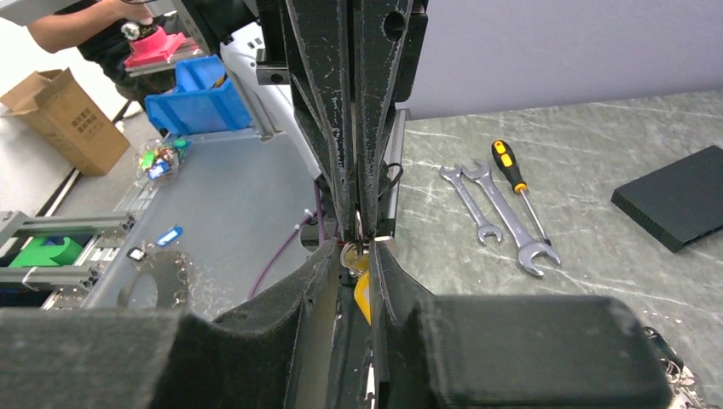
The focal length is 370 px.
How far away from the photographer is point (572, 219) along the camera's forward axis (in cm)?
50.6

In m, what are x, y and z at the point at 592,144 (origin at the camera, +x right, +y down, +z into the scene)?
(0.358, -0.093, 0.587)

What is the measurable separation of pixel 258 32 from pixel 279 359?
46.4 centimetres

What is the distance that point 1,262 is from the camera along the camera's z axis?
72.2 centimetres

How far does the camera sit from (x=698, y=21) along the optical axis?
55.9 cm

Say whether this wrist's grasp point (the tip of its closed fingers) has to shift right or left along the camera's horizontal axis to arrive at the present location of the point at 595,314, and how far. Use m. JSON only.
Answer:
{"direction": "right", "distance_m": 0.026}

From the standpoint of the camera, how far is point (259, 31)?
442 mm

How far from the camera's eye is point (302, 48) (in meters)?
0.129

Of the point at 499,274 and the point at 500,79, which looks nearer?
the point at 499,274

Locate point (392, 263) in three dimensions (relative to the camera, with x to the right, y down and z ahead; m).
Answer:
(0.008, 0.019, 0.114)

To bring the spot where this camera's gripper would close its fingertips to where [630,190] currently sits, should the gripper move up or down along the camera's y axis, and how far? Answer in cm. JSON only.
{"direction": "up", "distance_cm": 3.5}

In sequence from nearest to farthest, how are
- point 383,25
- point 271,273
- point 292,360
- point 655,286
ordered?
point 292,360 < point 383,25 < point 655,286 < point 271,273

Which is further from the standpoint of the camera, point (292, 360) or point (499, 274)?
point (499, 274)

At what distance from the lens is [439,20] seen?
23.62 inches

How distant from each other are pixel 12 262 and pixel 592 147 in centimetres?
106.6

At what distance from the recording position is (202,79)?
902mm

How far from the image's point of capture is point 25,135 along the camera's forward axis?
218.8 cm

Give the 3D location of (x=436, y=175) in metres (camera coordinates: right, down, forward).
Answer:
(0.113, -0.045, 0.618)

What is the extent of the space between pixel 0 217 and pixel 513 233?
0.971 m

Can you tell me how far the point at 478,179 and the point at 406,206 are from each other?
122mm

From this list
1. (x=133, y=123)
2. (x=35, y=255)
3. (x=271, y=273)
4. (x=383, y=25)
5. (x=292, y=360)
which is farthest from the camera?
(x=133, y=123)

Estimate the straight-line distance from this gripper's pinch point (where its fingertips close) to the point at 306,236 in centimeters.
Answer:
43.4

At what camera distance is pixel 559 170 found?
567 mm

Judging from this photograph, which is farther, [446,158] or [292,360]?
[446,158]

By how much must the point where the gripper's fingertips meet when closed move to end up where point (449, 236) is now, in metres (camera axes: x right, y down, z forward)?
(0.123, 0.030, 0.383)

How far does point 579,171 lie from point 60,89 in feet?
8.987

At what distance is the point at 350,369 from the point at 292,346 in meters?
0.413
